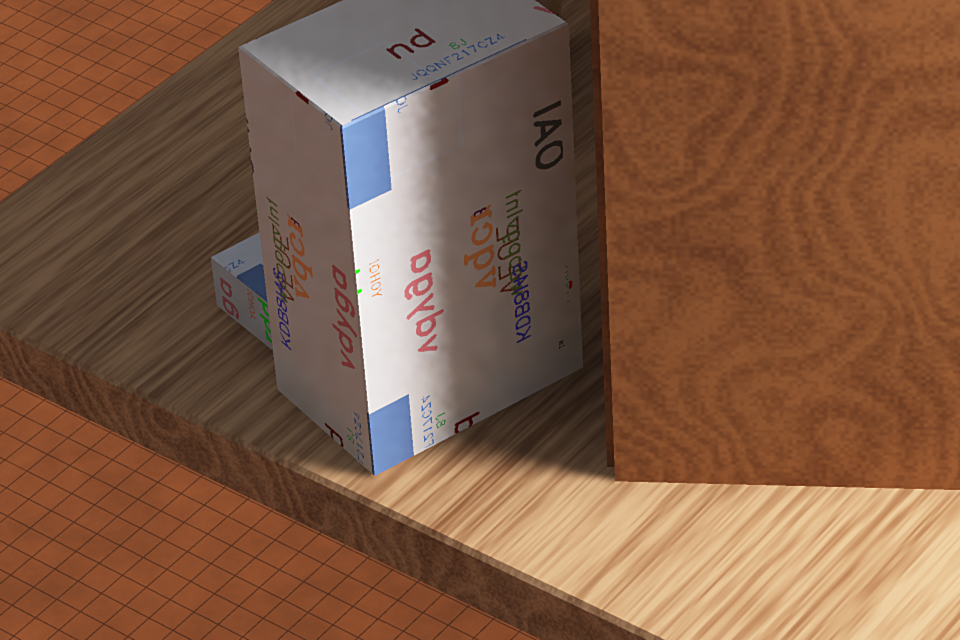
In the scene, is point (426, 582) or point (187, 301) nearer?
point (426, 582)

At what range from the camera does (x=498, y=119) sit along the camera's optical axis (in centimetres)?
122.6

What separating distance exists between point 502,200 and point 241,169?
0.218 metres

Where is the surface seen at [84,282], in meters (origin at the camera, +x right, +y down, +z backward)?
(-0.159, -0.015, -1.382)

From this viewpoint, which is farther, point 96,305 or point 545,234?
point 96,305

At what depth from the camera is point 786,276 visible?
1204mm

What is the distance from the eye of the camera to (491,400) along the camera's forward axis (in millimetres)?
1300

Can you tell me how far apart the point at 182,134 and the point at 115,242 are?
77mm

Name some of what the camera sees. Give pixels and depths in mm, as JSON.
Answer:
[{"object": "box", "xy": [415, 214], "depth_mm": 1224}]

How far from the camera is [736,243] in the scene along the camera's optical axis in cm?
119.7

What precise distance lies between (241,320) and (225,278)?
0.060 ft

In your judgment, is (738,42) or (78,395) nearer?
(738,42)

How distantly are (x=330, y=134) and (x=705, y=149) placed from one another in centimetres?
13.0

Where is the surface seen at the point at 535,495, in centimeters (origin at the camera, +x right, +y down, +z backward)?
(2.0, 6.5, -126.9)

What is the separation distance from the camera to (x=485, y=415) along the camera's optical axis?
130.2 cm

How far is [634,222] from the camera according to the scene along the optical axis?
1196 mm

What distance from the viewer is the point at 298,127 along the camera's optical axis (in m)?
1.209

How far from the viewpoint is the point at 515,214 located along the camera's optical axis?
125.6 centimetres
